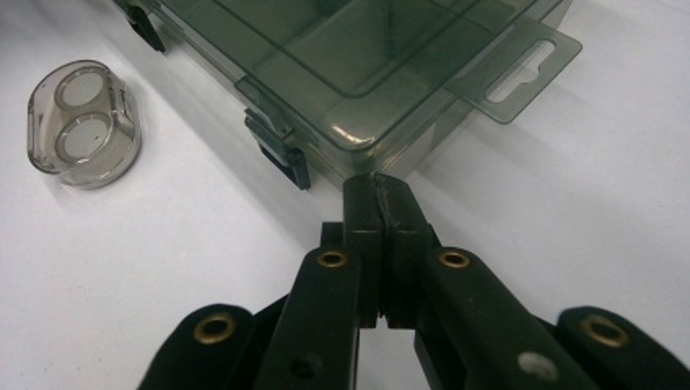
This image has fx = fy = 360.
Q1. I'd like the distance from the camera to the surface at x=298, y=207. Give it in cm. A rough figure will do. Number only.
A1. 14

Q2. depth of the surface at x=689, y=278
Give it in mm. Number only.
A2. 114

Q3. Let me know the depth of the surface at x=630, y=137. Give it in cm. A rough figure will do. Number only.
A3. 14

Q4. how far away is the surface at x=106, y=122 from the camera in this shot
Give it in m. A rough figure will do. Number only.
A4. 0.15

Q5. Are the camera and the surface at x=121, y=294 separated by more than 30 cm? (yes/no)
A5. no

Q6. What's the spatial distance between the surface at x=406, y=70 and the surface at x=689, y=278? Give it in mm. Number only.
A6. 114

